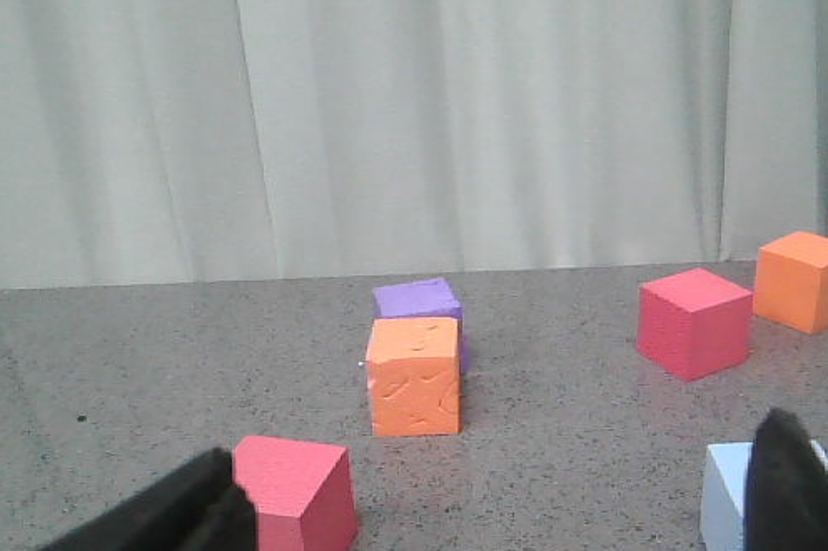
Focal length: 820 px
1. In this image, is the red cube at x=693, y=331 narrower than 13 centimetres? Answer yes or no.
yes
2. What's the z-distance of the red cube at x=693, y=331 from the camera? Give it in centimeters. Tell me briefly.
Estimated at 60.3 centimetres.
